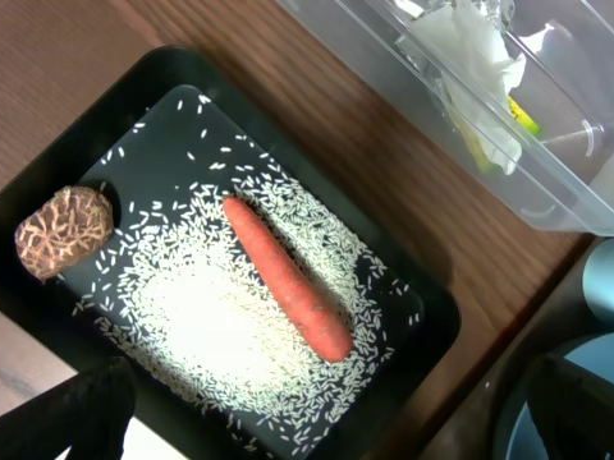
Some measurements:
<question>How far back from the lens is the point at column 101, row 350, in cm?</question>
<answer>About 28.0 centimeters</answer>
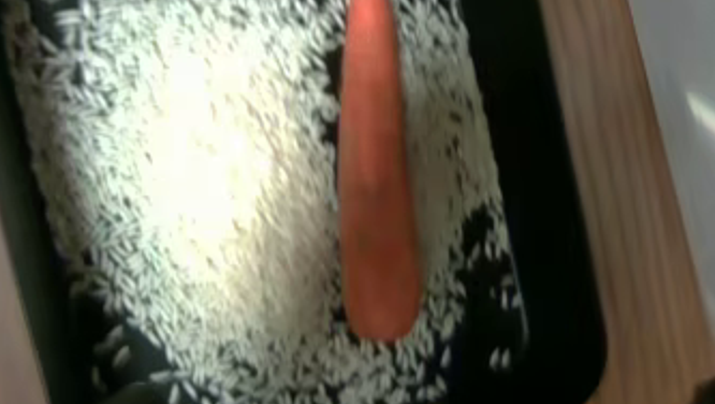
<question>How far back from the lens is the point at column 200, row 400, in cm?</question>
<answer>About 25.0 centimeters</answer>
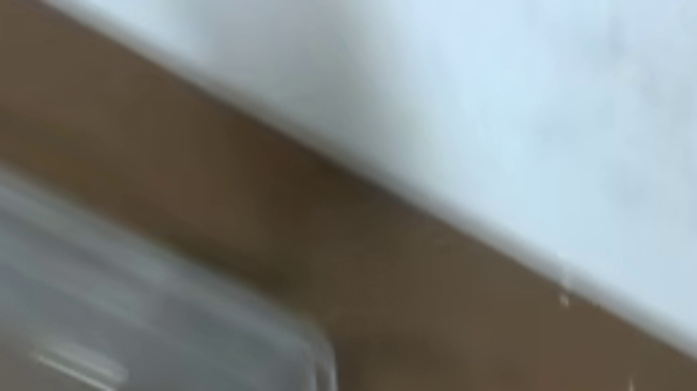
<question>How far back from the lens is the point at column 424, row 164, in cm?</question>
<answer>About 44.5 centimeters</answer>
